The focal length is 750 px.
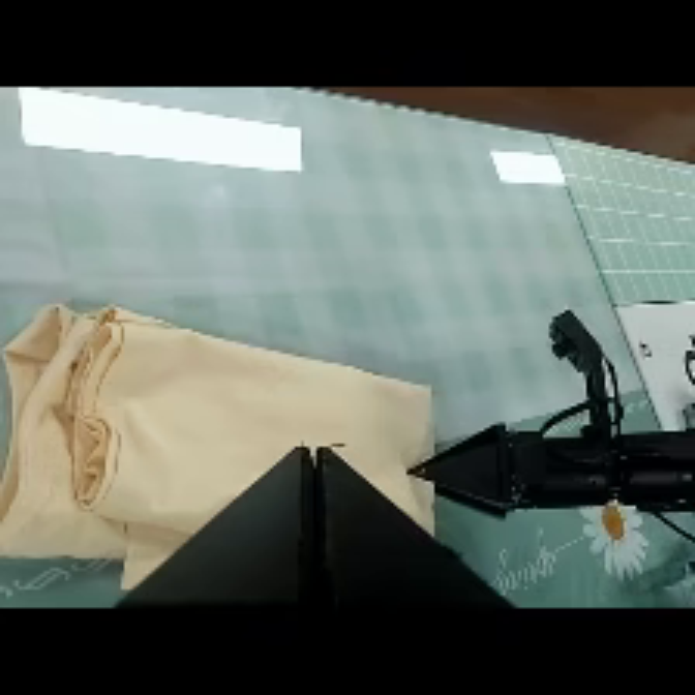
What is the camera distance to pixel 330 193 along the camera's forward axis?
2.297 feet

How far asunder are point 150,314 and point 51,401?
108 millimetres

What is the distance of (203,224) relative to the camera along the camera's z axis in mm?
595

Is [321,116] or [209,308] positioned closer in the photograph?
[209,308]

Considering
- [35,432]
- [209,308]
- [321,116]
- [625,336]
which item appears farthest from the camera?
[625,336]

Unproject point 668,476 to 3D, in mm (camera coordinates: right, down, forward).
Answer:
(236, 80, 511)

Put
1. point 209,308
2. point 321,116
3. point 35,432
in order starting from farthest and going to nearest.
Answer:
point 321,116 > point 209,308 > point 35,432

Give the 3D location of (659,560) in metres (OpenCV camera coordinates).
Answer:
(0.369, 0.221, 0.820)

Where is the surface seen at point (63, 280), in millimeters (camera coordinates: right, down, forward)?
(-176, -53, 505)

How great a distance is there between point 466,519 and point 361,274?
241 mm

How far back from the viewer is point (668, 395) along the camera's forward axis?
37.96 inches

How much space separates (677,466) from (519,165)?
530 mm

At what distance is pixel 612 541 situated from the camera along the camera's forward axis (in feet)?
2.557

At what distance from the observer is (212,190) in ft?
2.012

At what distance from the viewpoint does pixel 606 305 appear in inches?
37.36

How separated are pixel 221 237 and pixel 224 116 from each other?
0.124 metres

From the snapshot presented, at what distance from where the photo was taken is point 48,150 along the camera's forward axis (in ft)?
1.743

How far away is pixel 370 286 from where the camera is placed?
0.691m

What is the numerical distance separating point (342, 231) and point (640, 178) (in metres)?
0.676

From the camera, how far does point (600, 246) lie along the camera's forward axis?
0.992 metres

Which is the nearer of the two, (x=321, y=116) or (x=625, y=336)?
(x=321, y=116)

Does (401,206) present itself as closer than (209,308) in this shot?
No

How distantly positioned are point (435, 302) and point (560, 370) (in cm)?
19.1
